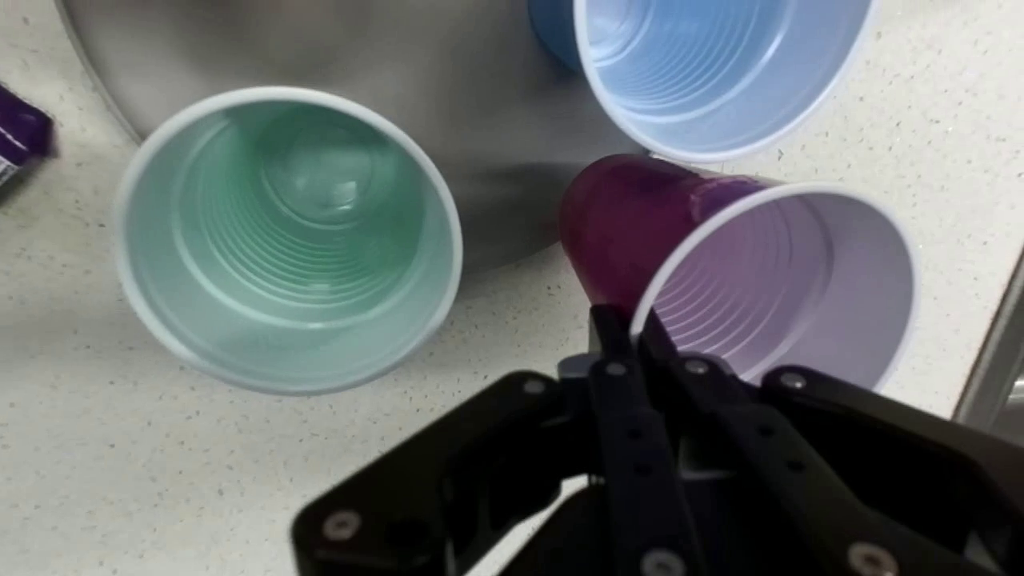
**Question:** How do I get the blue plastic cup near (709, 70) to the location of the green cup near (290, 237)? Answer in camera directions: left/right, up/down, forward/back.
**Answer:** 6.7 inches left, 2.3 inches down, 1.6 inches forward

**Question:** Which horizontal direction does the green cup near (290, 237) take toward the purple cup near (766, 262) in this image, right or left?
**Answer:** right

**Question:** For the round matte gray plate near (442, 62) to reach the location of the blue plastic cup near (709, 70), what distances along the camera's left/right, up/down and forward/back are needed?
**Answer:** 4.1 inches right, 0.8 inches down, 1.8 inches back

**Question:** Robot gripper fingers open to 8 inches: is the green cup near (290, 237) narrow enough to fit between them? Reply YES or NO.
**Answer:** YES

**Question:** Considering only the image's vertical axis, to reach the round matte gray plate near (442, 62), which way does the purple cup near (766, 262) need to move?
**Answer:** up

